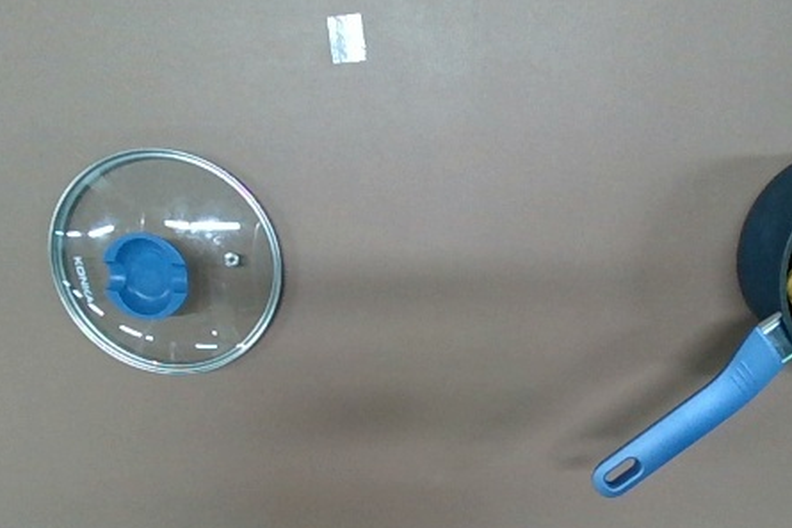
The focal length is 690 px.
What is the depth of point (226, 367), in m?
0.549
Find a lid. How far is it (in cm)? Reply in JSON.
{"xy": [214, 310], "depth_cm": 53.1}
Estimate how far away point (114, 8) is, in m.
0.467
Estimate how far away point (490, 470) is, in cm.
58.8
